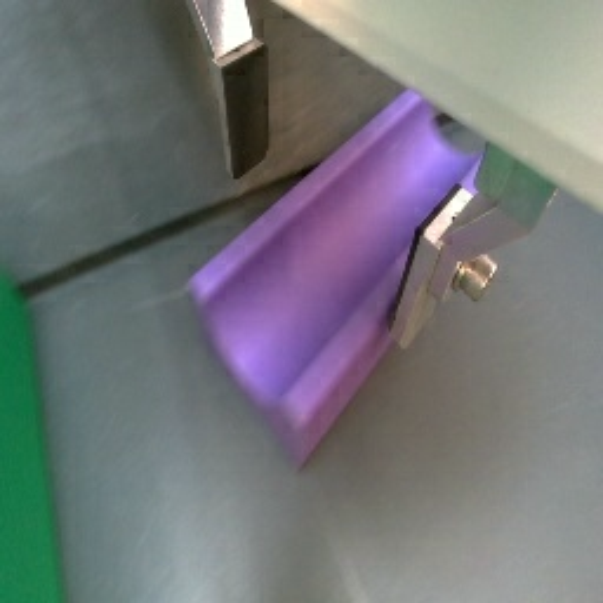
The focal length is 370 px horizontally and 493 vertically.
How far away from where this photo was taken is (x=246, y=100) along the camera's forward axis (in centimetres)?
14.8

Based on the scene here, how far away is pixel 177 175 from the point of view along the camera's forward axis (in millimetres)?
180

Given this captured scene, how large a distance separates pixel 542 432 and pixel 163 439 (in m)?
0.15

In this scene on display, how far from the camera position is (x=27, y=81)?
15.4 cm

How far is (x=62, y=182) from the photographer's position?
0.16 m

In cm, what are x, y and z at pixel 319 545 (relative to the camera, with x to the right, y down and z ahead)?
(0.9, 6.3, 12.8)

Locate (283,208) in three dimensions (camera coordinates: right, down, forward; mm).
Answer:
(-4, -29, 151)

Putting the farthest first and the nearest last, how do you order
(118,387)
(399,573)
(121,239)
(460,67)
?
(121,239) → (118,387) → (399,573) → (460,67)

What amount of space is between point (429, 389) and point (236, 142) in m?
0.11

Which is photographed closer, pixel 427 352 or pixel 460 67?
pixel 460 67

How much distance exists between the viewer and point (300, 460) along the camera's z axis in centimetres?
13.5

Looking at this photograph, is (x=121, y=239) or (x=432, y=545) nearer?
(x=432, y=545)

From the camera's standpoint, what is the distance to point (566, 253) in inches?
7.57

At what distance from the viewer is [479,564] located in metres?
0.13

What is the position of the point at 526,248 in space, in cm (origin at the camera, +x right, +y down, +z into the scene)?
(12.2, -2.2, 19.3)

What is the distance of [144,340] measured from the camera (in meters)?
0.16

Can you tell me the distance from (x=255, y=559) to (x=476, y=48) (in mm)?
125

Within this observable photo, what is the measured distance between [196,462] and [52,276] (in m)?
0.10

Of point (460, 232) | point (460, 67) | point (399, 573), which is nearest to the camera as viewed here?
point (460, 67)

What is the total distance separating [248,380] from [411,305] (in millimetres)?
61

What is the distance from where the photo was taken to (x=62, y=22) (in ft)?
0.51

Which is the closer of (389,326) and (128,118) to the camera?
(389,326)

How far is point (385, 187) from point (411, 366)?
6.6cm
